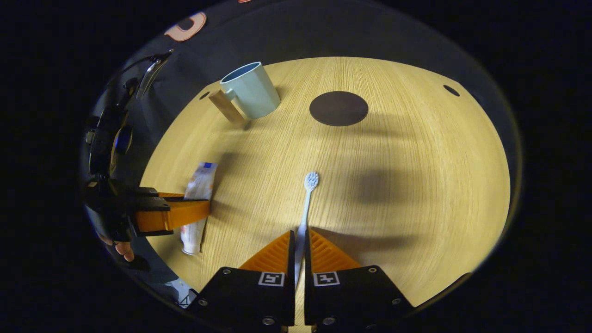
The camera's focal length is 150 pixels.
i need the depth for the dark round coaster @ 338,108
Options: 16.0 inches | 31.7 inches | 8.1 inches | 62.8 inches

8.1 inches

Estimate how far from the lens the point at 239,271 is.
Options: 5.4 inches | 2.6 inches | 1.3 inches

2.6 inches

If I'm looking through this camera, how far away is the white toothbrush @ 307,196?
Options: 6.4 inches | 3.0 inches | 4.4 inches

6.4 inches

